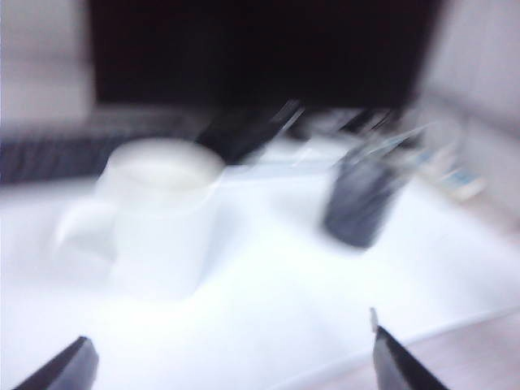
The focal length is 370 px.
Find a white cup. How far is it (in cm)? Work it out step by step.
Position in the image: (147, 217)
Edge pixels: (82, 200), (211, 229)
Size in the image = √((211 − 82)² + (229 − 200)²) = 132 px
Physical size ≈ 9.5 cm
Depth = focal length × physical size / size in the image = 370 × 9.5 / 132 = 26.6 cm
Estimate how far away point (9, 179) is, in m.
0.395
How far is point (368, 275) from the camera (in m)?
0.403
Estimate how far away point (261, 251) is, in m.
0.399
